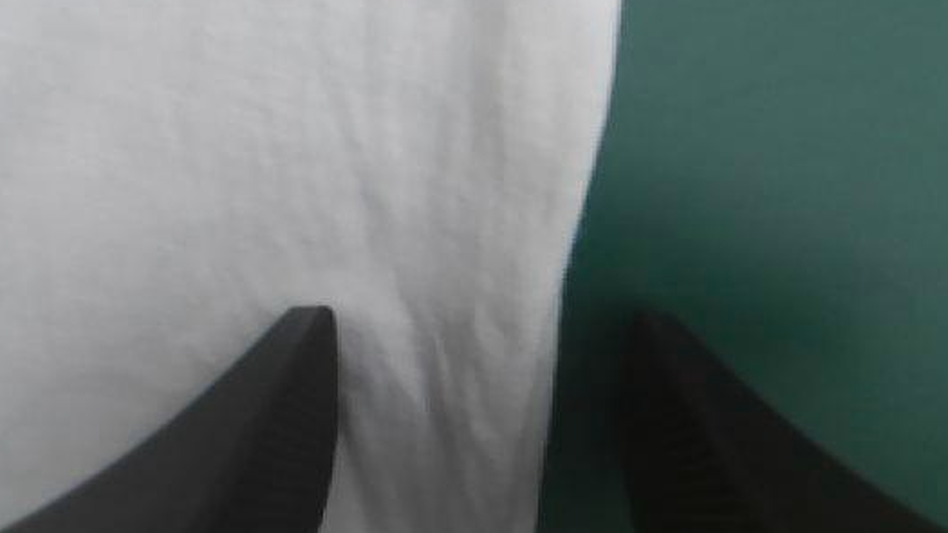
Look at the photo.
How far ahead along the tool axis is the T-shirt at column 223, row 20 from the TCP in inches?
The T-shirt at column 223, row 20: 0.3 in.
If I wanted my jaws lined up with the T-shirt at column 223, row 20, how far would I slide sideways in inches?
Maybe 1.3 in left.
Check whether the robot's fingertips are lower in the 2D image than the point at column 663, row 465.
No.
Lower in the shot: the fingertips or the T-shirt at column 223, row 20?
In the shot, the fingertips appear lower than the T-shirt at column 223, row 20.
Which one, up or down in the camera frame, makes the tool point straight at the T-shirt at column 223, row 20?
Looks like up.
